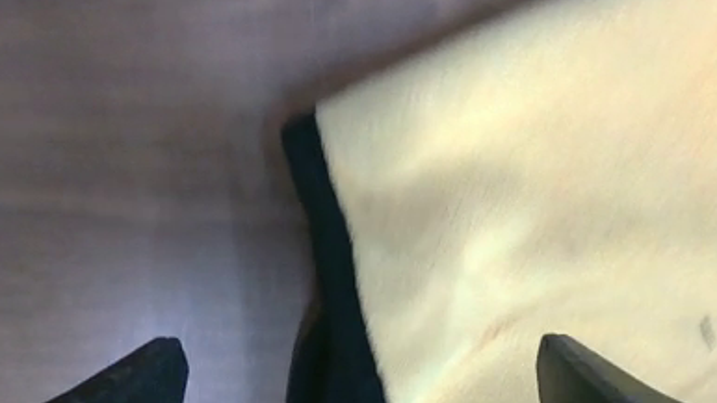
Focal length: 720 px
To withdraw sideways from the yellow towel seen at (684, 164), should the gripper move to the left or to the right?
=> left
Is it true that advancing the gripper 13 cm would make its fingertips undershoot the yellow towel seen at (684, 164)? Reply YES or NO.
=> NO
